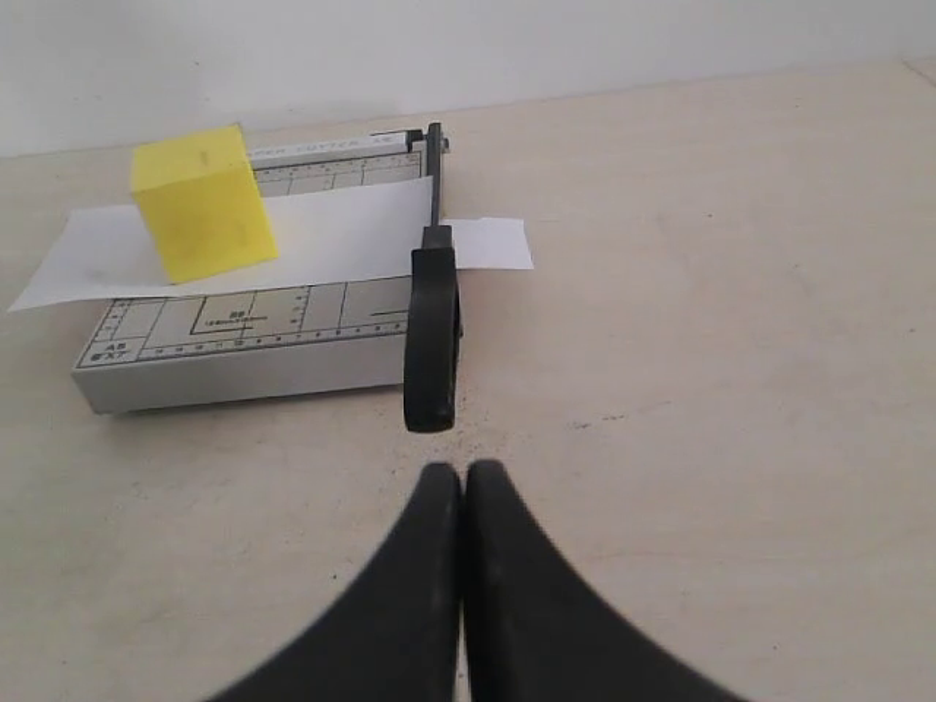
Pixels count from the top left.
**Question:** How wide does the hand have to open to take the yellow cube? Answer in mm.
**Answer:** 60

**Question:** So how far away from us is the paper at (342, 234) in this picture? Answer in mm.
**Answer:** 435

